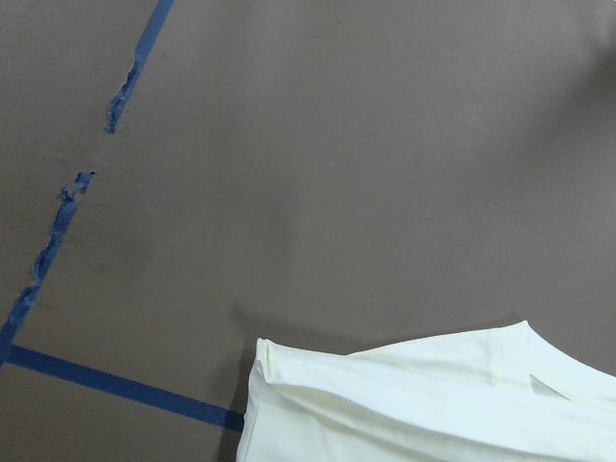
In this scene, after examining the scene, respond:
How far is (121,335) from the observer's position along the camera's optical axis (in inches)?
10.29

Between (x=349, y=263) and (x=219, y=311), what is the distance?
0.289 ft

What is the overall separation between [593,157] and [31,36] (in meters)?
0.41

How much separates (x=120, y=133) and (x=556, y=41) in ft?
1.13

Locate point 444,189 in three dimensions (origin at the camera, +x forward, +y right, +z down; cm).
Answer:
(31.6, 9.6, -3.1)

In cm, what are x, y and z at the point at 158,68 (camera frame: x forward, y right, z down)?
(30.4, -10.2, -11.2)

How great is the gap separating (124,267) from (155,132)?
0.09 meters

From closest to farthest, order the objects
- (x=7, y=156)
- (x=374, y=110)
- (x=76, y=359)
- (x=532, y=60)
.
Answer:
(x=76, y=359) < (x=7, y=156) < (x=374, y=110) < (x=532, y=60)

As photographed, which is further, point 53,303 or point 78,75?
point 78,75

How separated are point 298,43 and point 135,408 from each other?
0.26 meters

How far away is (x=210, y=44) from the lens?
12.37 inches

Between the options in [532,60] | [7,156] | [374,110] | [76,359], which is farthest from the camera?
[532,60]

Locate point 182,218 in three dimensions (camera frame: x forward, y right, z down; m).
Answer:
(0.283, -0.080, -0.010)

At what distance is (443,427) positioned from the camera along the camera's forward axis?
267mm

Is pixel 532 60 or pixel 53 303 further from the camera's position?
pixel 532 60

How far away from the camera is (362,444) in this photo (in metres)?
0.27

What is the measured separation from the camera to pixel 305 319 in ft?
0.92

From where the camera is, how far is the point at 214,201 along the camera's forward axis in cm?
28.9

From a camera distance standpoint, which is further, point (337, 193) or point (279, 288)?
point (337, 193)

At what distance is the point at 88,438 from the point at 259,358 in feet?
0.34

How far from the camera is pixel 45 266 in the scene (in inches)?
10.37

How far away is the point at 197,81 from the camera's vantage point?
0.31 m

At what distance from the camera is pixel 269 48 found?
0.32 metres
